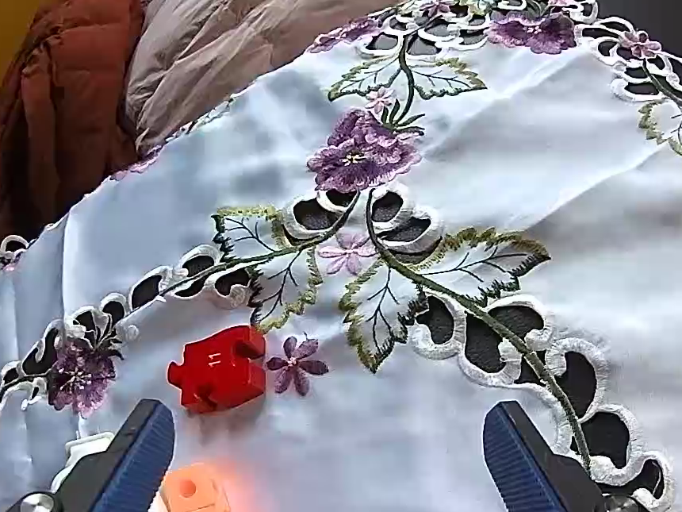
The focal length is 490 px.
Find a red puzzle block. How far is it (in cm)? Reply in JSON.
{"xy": [218, 375], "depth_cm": 21.0}
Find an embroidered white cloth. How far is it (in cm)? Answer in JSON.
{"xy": [487, 186], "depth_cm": 22.5}
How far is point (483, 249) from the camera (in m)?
0.209
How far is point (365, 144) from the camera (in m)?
0.268
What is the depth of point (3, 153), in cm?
50.7
